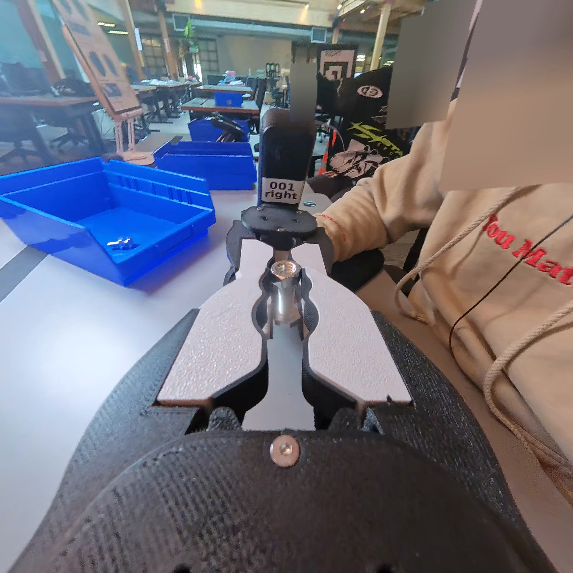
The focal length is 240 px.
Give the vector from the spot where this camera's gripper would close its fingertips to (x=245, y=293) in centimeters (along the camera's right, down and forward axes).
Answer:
(-1.7, 1.2, -4.0)

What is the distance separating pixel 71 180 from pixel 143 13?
712.9 cm

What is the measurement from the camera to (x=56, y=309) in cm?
31.7

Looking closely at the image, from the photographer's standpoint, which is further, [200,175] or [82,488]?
[200,175]

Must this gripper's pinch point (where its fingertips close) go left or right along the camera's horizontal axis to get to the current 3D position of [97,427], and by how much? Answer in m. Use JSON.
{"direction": "left", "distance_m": 0.045}

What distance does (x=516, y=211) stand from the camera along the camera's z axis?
231 millimetres

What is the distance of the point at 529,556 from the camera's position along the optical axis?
0.133ft

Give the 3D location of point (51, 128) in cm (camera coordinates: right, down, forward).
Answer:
(-352.2, -236.3, 360.2)

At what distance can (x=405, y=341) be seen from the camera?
0.08 meters

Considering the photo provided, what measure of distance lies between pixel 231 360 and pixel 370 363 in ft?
0.14

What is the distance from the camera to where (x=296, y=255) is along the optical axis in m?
0.20

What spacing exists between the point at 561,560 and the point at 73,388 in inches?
16.39

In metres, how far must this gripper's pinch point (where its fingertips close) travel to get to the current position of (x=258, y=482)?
0.11

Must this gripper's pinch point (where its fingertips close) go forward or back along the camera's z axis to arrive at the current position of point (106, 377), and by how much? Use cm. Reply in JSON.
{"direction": "forward", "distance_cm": 10.5}

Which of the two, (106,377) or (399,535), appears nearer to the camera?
(399,535)

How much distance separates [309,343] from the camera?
0.264ft

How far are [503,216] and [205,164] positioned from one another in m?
0.70

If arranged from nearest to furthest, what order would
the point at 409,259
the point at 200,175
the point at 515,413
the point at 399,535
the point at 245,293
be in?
the point at 399,535
the point at 245,293
the point at 515,413
the point at 200,175
the point at 409,259

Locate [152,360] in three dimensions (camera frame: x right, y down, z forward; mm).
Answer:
(-41, 23, 74)

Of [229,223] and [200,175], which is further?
[200,175]

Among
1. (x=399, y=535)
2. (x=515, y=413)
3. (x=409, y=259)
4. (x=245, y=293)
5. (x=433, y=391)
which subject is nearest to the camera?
(x=399, y=535)

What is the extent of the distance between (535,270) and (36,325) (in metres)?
0.54

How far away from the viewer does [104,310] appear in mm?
319

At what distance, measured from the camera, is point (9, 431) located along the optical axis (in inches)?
8.19

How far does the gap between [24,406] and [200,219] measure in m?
0.32

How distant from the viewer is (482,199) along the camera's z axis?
0.26m

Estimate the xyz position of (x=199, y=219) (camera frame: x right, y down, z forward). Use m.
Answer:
(-0.153, -0.118, 0.425)
